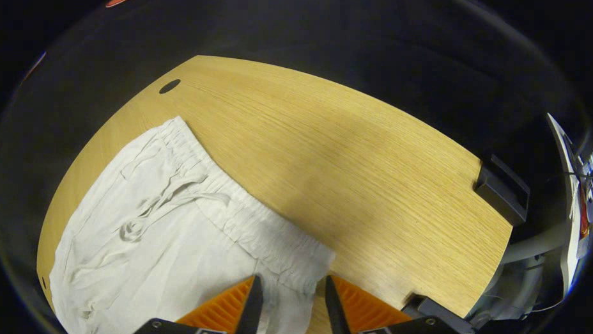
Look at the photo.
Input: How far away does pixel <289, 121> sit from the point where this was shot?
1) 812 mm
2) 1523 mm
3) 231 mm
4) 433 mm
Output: 3
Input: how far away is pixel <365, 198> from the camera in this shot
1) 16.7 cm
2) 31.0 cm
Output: 1
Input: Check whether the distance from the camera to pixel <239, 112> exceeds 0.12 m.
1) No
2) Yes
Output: 2
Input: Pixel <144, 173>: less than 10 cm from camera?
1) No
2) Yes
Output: 1
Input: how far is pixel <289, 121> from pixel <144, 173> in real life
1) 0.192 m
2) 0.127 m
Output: 1
